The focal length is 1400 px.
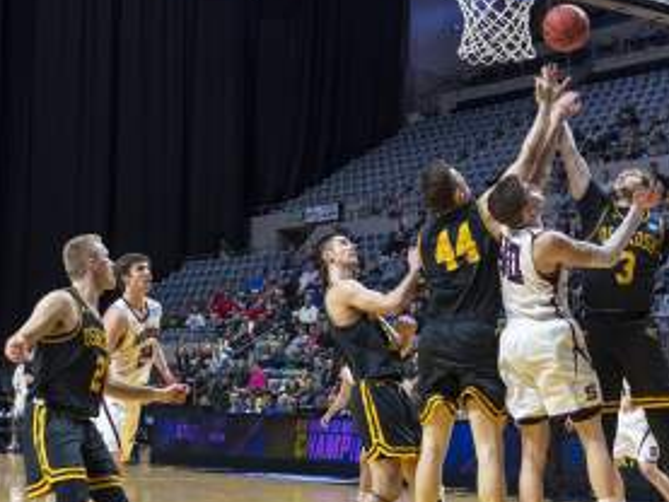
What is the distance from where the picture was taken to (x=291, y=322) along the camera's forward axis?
24.0m

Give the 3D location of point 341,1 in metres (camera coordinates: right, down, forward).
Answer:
(0.15, -5.60, 31.68)

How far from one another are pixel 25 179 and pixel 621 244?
22.1 metres

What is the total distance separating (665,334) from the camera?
50.8 ft

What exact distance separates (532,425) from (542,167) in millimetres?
1246

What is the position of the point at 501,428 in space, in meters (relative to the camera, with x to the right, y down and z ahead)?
(0.78, 0.83, 6.65)

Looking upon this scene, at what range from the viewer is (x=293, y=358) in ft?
71.9

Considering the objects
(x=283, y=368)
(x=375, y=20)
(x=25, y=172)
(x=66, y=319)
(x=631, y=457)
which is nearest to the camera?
(x=66, y=319)

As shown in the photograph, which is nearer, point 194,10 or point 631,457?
point 631,457

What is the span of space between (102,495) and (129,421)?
3530mm

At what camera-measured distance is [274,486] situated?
15425 mm

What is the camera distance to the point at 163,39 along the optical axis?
1139 inches

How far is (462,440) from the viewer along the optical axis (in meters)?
15.6

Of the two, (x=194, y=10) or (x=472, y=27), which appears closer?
(x=472, y=27)

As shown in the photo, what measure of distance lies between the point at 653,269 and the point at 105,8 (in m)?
22.0

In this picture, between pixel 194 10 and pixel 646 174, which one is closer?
pixel 646 174

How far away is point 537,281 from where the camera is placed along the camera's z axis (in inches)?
268

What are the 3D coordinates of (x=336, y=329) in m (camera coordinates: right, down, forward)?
(0.01, 0.37, 6.66)

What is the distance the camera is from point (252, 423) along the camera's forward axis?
1874 cm

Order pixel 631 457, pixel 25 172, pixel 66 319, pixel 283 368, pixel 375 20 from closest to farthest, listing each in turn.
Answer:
1. pixel 66 319
2. pixel 631 457
3. pixel 283 368
4. pixel 25 172
5. pixel 375 20

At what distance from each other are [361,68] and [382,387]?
2600 cm

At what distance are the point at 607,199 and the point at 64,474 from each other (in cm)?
351

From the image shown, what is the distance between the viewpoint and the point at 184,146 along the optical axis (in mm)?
29447
